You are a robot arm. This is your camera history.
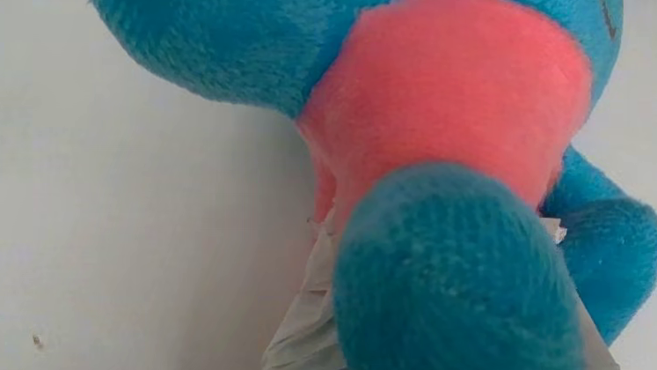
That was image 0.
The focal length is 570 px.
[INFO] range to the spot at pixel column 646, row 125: 22.5 centimetres
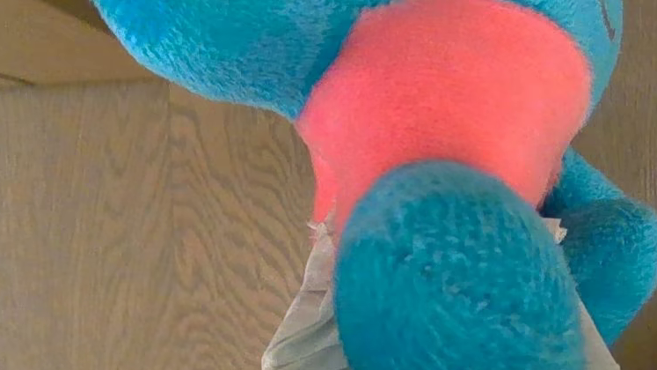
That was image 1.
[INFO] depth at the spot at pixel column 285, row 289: 56.5 centimetres
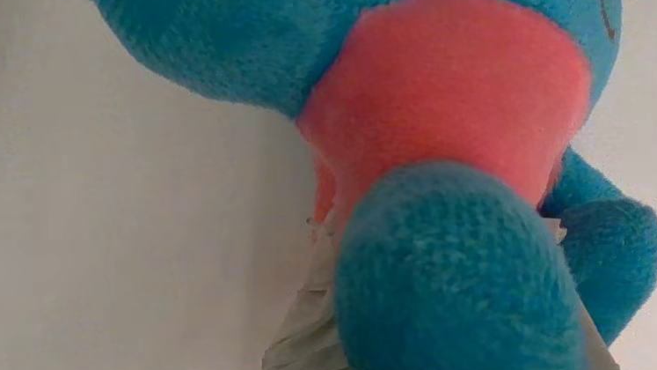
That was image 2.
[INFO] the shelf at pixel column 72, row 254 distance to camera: 19.6 centimetres
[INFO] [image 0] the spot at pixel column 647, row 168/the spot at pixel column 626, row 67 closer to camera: The spot at pixel column 647, row 168
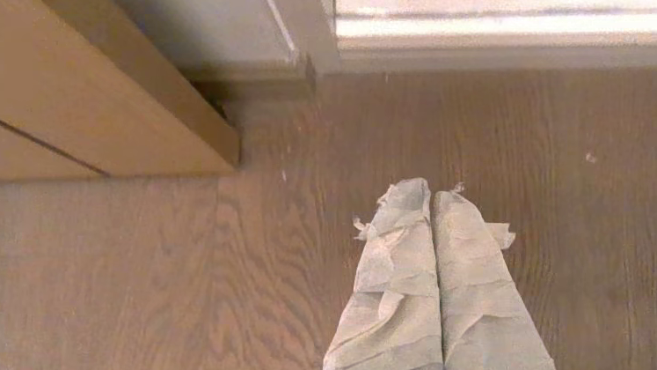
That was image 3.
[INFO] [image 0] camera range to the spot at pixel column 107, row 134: 21.2 centimetres
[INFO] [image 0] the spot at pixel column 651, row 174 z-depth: 20.9 centimetres
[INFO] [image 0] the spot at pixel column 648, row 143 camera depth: 21.9 centimetres
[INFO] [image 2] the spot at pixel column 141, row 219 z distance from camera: 20.0 centimetres
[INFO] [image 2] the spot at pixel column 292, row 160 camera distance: 20.8 centimetres
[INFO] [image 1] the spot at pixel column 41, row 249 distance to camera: 59.9 centimetres
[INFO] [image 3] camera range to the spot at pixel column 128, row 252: 68.0 centimetres
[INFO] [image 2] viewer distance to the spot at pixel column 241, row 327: 18.9 centimetres
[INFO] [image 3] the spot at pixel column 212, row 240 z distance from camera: 66.9 centimetres
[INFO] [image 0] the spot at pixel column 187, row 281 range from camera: 19.9 centimetres
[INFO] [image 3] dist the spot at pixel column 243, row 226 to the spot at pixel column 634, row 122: 46.1 centimetres
